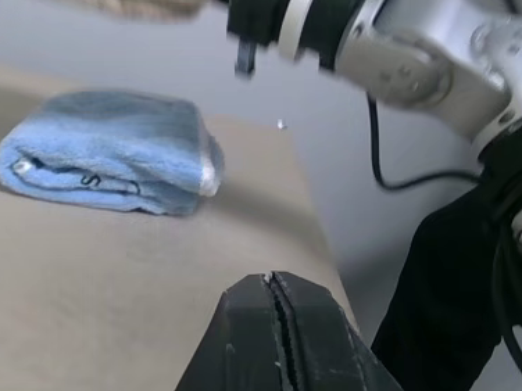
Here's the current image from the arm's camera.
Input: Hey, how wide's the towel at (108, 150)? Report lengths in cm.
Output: Just about 15.7 cm.
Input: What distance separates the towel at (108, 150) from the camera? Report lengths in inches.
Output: About 15.4 in.
